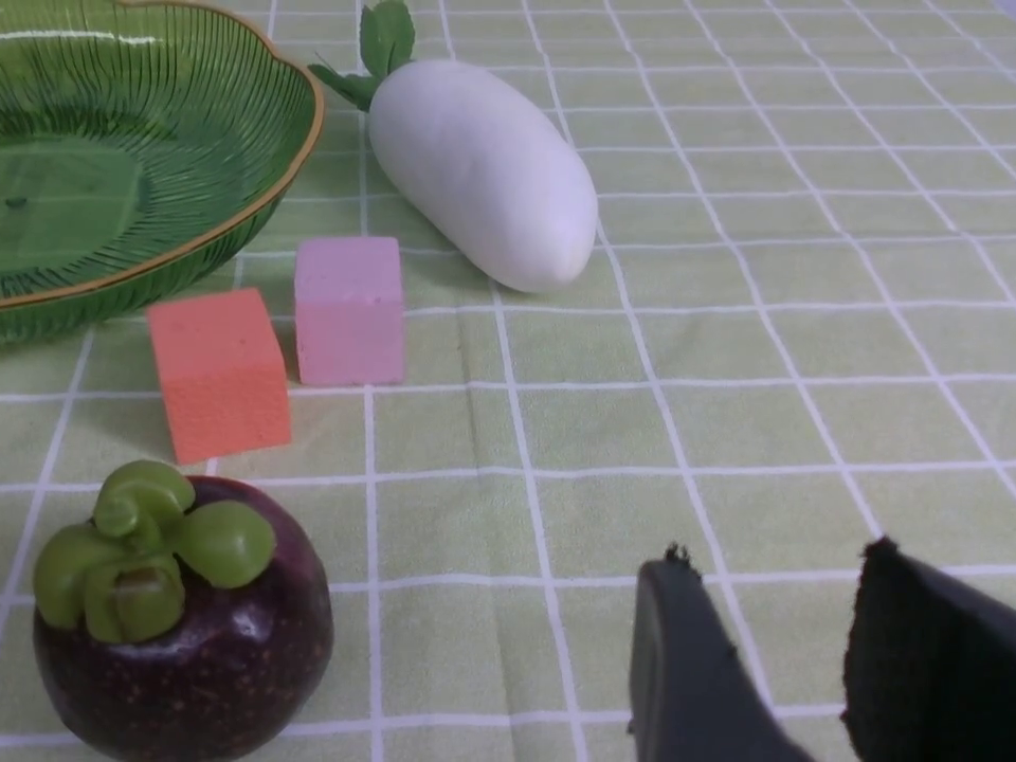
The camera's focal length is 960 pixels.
Quick check: is the matte pink-red cube at (346, 278) less than 3 in wide? (Y/N)
Answer: Y
Does moving the matte pink-red cube at (346, 278) to where the mangosteen is mean moving it farther from the camera or closer to the camera?
Answer: closer
In the frame, which way do you look from the mangosteen to find the matte pink-red cube at (346, 278): down or up?
Answer: up
Going by the image alone, is the mangosteen on the right or the left of the matte pink-red cube at (346, 278)?
Answer: left
